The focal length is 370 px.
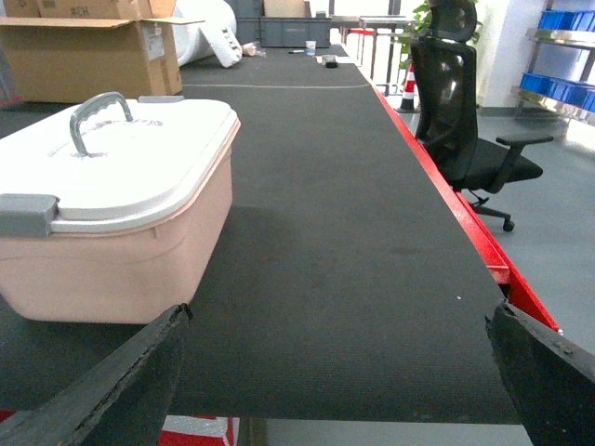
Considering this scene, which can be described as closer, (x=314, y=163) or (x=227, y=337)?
(x=227, y=337)

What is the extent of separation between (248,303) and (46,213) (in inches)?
8.55

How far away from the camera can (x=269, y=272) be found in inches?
18.45

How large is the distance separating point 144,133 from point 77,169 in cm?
10.8

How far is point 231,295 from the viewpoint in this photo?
43.3cm

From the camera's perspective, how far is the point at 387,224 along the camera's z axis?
577mm

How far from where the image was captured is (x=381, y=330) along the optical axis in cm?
39.1

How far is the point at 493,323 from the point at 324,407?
27.7 centimetres

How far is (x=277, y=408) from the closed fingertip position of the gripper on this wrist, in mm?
283

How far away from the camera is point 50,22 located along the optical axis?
1.083 metres

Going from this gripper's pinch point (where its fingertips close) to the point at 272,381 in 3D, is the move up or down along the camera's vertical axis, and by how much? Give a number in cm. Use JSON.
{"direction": "down", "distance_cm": 11.9}

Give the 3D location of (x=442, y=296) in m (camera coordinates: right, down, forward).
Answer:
(0.163, 0.076, 0.434)

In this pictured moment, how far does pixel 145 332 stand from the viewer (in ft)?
0.292

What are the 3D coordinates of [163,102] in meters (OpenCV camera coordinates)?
(-0.201, -0.187, 0.537)

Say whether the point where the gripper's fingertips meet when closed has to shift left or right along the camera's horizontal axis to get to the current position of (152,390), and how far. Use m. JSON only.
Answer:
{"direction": "left", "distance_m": 0.043}

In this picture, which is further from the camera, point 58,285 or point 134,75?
point 134,75

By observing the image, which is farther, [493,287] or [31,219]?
[493,287]

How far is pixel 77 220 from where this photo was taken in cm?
28.2

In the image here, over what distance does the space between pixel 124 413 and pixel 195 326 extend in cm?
33.3

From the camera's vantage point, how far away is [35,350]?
36.9 centimetres

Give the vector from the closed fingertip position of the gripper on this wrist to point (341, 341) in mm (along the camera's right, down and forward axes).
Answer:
(31, 89, 279)

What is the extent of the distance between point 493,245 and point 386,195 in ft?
0.693

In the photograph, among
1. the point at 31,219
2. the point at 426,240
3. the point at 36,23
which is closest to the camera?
the point at 31,219

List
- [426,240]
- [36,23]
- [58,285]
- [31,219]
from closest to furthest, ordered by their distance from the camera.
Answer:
[31,219] < [58,285] < [426,240] < [36,23]

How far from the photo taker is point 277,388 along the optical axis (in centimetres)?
34.9

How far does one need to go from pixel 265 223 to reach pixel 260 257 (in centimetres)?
9.2

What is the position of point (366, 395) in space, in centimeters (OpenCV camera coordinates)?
(5.9, 15.1, 34.4)
